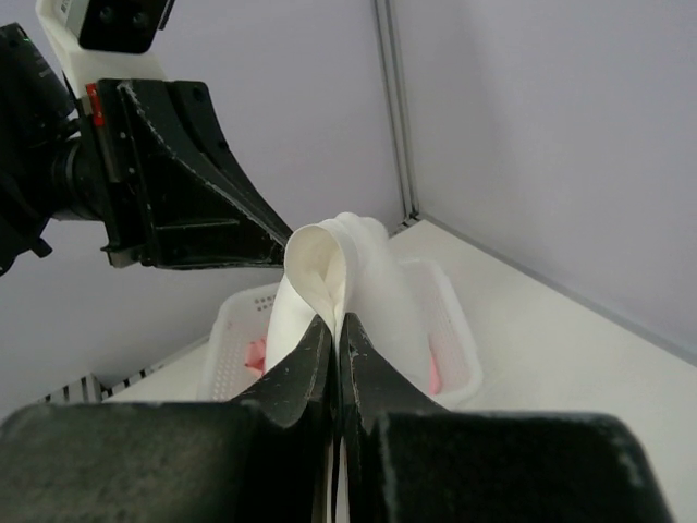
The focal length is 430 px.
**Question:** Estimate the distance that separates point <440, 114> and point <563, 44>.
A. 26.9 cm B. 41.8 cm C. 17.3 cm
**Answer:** A

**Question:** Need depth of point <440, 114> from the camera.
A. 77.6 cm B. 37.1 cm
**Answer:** A

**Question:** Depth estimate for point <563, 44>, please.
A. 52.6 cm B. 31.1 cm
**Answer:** A

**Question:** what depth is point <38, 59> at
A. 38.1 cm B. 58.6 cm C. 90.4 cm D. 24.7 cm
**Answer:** D

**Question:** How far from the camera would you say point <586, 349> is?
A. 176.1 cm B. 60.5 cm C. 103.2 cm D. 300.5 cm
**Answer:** B

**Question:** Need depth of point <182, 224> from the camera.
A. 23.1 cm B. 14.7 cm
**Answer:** A

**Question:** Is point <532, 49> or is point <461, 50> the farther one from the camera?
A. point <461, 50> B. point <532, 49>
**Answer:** A

